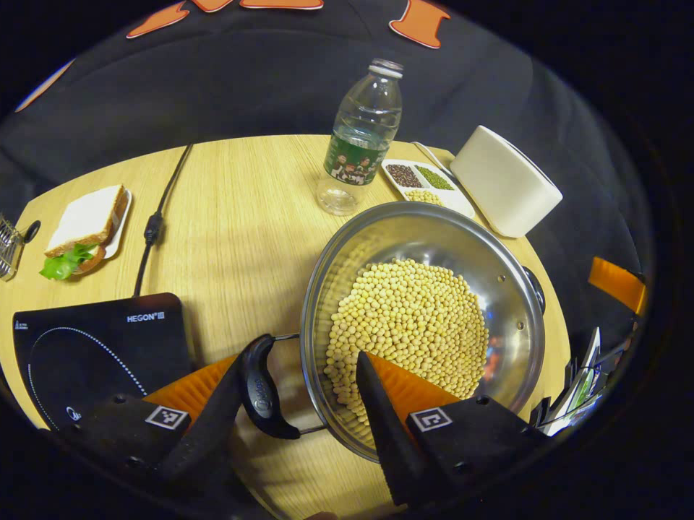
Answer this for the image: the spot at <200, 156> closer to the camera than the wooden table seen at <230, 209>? no
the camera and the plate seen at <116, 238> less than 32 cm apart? yes
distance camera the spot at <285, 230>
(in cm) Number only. 24.3
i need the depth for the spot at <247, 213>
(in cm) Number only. 24.3
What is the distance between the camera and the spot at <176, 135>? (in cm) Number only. 28.3
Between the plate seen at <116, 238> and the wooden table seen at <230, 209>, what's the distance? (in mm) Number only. 148
